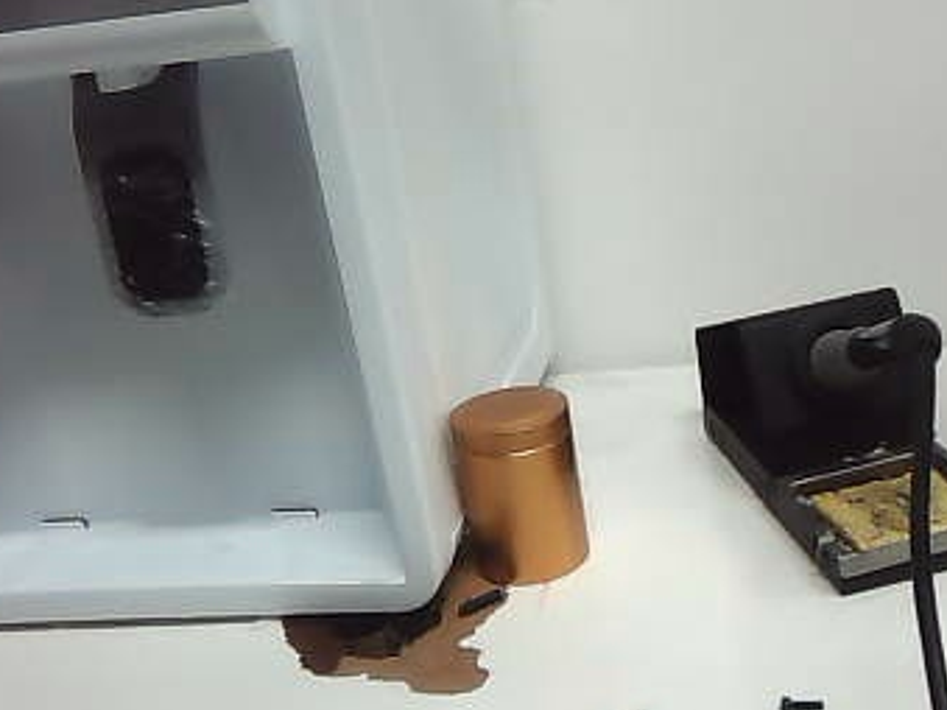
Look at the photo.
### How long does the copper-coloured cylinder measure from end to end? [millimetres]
75 mm

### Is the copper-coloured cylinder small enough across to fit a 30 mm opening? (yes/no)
No

